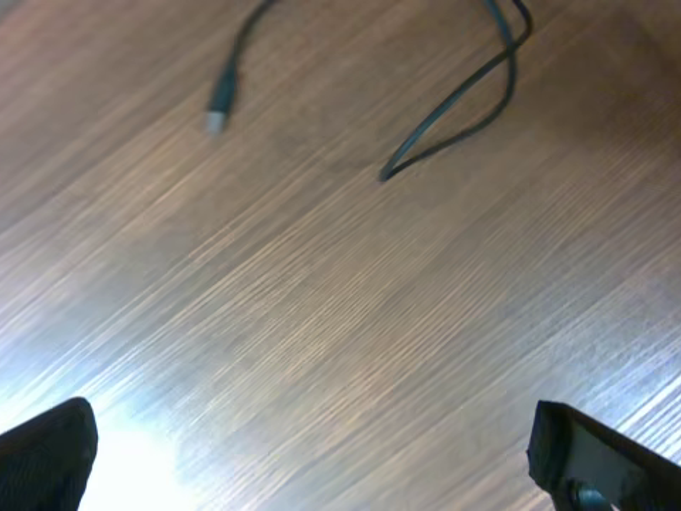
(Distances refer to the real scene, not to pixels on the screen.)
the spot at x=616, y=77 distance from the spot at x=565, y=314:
0.169 m.
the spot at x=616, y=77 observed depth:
0.326 m.
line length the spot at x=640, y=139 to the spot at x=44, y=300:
0.435 m.
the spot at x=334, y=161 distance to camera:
0.322 m.
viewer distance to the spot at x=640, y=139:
0.326 m.
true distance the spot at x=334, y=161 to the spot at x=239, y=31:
0.114 m.
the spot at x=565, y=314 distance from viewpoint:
0.324 m.
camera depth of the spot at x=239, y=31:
0.320 m.
